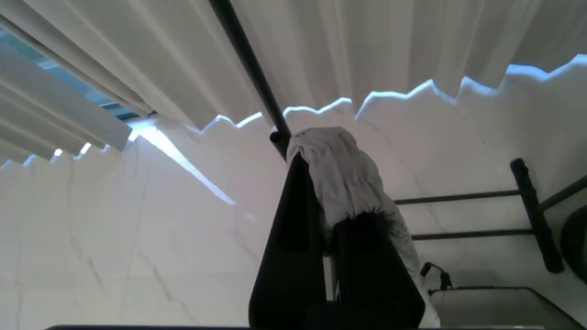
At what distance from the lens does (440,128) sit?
127.6 cm

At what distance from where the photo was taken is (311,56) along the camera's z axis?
3.841 ft

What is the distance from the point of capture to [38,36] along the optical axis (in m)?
1.094

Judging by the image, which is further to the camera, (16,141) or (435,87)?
(16,141)

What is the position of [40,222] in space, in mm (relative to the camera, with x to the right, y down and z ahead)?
(-1397, 303, 1628)

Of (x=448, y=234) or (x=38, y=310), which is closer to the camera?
(x=448, y=234)

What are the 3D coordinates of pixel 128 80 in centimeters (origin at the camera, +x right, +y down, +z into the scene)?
(-75.1, -40.1, 135.0)

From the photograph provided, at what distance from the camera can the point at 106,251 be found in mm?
1447

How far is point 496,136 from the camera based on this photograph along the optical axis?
1.206m

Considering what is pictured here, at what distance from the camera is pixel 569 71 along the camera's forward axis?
1.232 m

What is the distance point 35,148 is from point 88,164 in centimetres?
31.5

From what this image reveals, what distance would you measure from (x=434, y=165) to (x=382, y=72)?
451mm

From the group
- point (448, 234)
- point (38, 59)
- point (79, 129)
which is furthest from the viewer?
point (79, 129)

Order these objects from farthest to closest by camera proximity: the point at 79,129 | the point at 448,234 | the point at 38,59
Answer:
1. the point at 79,129
2. the point at 38,59
3. the point at 448,234

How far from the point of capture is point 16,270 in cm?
152.9

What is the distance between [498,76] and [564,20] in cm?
24.8

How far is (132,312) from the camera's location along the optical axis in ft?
4.200

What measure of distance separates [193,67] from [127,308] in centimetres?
108.5

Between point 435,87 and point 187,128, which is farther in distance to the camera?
point 187,128

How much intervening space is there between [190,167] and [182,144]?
0.518 feet

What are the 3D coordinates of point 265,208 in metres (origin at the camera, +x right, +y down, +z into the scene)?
(-0.120, 0.185, 1.334)

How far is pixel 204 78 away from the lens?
1.273 meters

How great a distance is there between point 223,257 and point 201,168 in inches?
18.61
